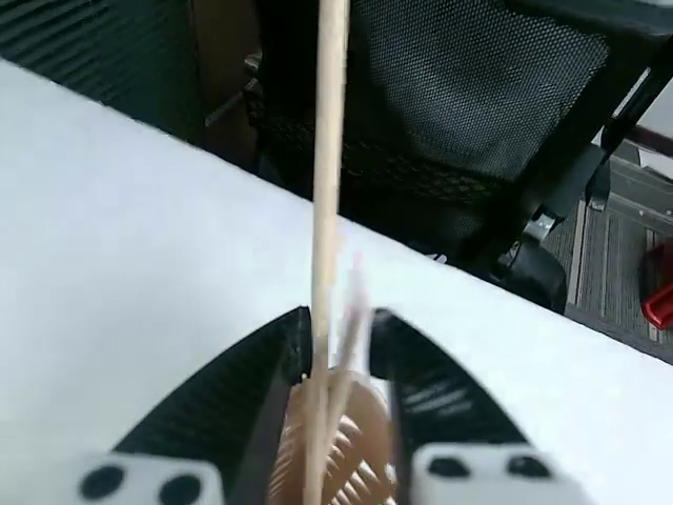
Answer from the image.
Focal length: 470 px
Q: Tell me the distance from the camera to the point at (25, 418). I need it in inches. Tell me briefly.
A: It's about 10.7 inches away.
Q: Which object lies further away from the lens, the point at (532, 461) or the point at (127, 329)? Tell me briefly.
A: The point at (127, 329) is further.
Q: Can you tell how far the point at (185, 72) is from the camera (inches)? Tell me briefly.
A: Maybe 41.9 inches.
Q: Let me check the distance from the point at (185, 72) to the point at (127, 329). I need it in inches. Tell me briefly.
A: I get 35.5 inches.
